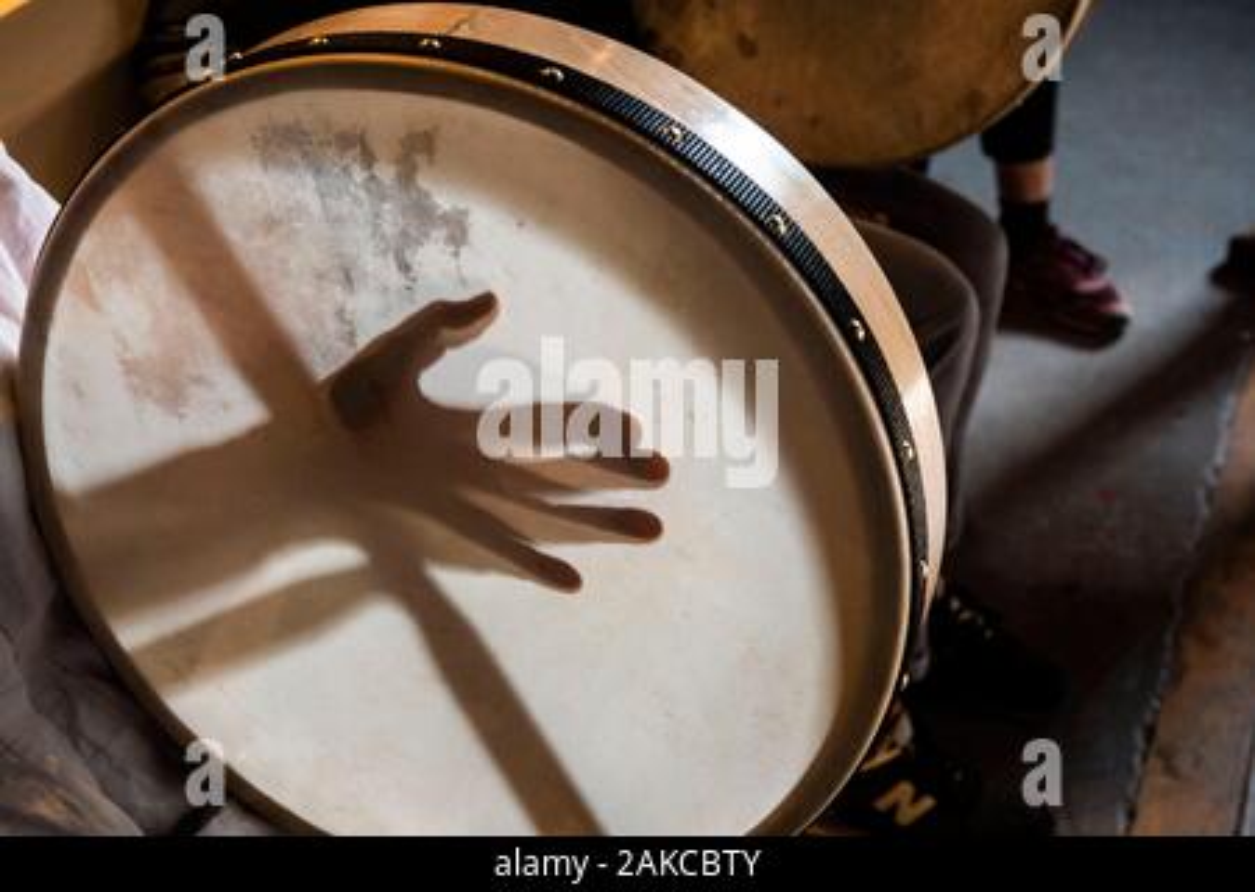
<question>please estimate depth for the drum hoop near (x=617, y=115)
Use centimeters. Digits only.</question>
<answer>93.1</answer>
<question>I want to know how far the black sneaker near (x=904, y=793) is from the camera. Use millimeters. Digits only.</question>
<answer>1383</answer>
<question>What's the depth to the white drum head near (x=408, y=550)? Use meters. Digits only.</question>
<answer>1.082</answer>
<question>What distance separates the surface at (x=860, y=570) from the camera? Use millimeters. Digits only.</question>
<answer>984</answer>
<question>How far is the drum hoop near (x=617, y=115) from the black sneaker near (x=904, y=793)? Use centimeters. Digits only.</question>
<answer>60.5</answer>
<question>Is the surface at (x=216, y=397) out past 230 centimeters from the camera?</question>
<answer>No.</answer>
